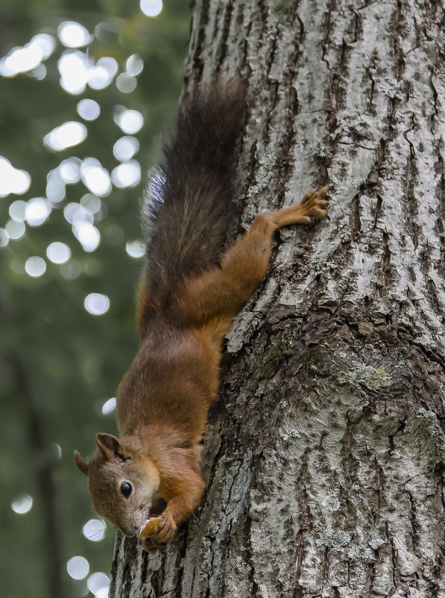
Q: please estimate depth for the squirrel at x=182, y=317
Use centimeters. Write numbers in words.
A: Seventy-seven centimetres.
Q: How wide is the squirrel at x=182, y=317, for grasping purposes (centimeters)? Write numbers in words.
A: Seven centimetres.
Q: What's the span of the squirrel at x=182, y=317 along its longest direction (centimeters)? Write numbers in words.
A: Thirty-five centimetres.
